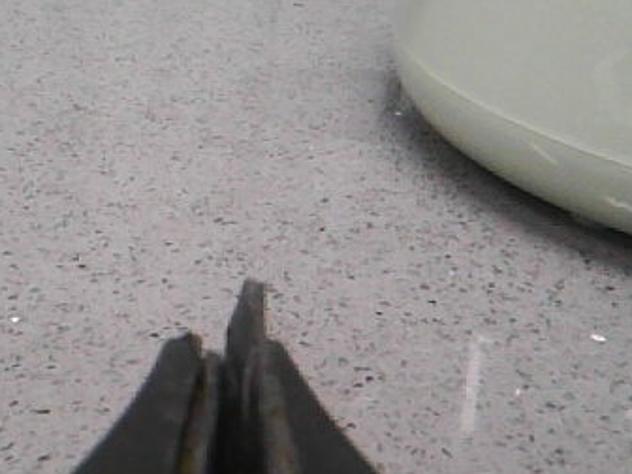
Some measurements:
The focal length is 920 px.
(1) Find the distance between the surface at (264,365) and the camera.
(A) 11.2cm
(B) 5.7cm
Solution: A
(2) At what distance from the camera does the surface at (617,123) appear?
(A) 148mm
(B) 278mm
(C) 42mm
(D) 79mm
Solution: B
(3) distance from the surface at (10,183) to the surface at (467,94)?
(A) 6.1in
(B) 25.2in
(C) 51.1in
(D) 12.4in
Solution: A
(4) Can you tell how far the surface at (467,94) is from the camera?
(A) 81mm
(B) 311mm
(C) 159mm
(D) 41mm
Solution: B
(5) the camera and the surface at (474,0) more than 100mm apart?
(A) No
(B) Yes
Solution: B
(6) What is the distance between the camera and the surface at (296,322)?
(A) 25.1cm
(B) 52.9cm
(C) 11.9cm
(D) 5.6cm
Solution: A
